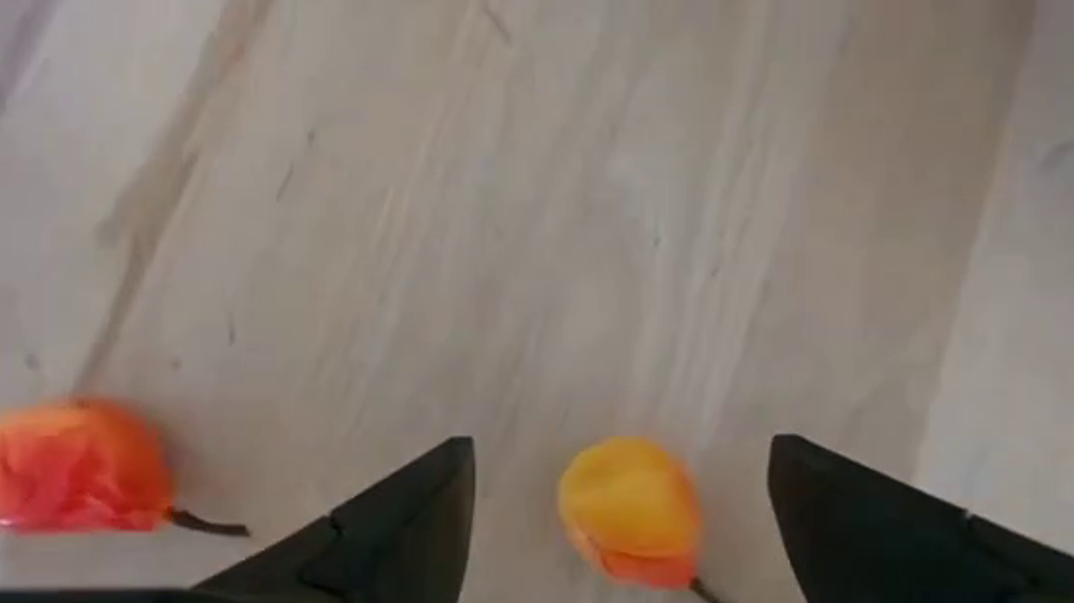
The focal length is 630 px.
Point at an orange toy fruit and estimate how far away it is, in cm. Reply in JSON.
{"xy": [71, 475], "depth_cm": 12.0}
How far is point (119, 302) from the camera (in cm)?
14.7
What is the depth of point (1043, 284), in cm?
15.7
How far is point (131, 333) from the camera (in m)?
0.15
